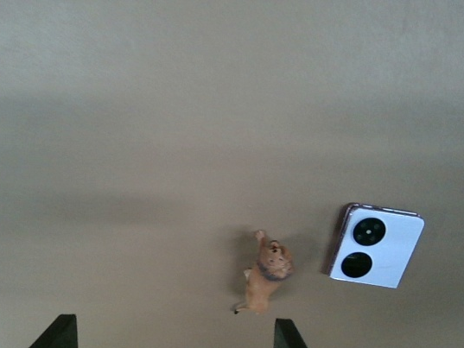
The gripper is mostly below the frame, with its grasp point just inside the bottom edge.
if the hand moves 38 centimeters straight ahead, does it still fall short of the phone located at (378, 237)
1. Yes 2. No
2
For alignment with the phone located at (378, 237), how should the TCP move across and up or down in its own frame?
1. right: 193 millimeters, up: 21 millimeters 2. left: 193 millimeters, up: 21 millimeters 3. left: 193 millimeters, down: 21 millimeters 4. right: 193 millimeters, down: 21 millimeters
1
